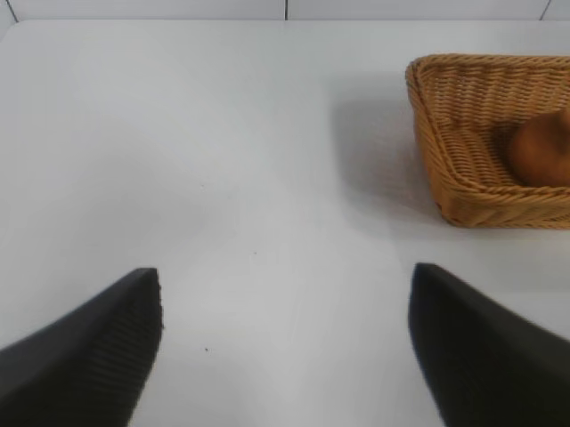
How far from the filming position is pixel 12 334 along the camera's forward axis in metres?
0.355

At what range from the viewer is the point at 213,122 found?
51.9 cm

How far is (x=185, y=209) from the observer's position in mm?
438

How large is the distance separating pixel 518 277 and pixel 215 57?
0.438m

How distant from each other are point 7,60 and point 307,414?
55.3 centimetres

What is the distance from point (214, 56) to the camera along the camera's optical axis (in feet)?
1.978

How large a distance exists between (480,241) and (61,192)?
1.311 ft

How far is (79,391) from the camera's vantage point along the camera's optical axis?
7.9 cm

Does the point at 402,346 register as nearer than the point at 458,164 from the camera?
Yes

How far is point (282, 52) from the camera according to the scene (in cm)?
61.3

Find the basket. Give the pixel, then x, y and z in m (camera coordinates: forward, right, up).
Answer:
(463, 178), at (0.363, 0.136, 0.018)

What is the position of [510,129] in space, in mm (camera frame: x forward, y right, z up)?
(520, 247, 81)

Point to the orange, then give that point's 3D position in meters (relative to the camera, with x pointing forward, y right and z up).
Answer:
(540, 151), at (0.446, 0.240, 0.048)

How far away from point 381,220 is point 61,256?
28.9cm

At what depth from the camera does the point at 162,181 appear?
45.9 cm

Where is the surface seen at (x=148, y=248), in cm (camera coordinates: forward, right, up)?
(40.9, -12.6, -4.2)

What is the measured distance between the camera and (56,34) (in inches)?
24.48

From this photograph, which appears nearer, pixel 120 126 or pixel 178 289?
pixel 178 289

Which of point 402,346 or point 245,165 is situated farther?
point 245,165
